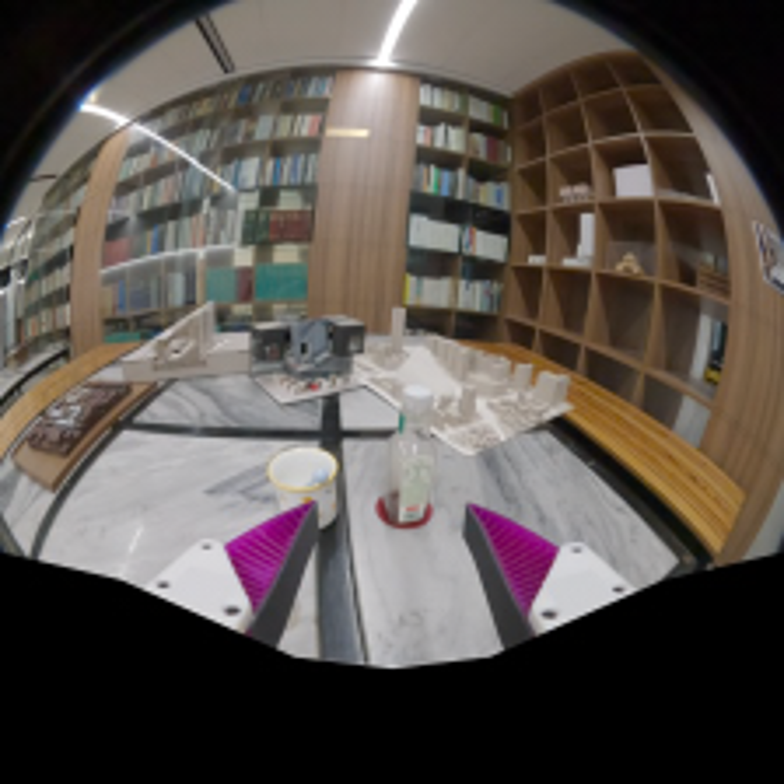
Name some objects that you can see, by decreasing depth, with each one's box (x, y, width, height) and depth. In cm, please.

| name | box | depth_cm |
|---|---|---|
| white architectural model | [122, 301, 126, 81] | 89.8 |
| white architectural model | [357, 336, 213, 119] | 89.0 |
| white paper cup | [266, 448, 74, 80] | 40.9 |
| clear plastic bottle | [385, 385, 53, 140] | 38.6 |

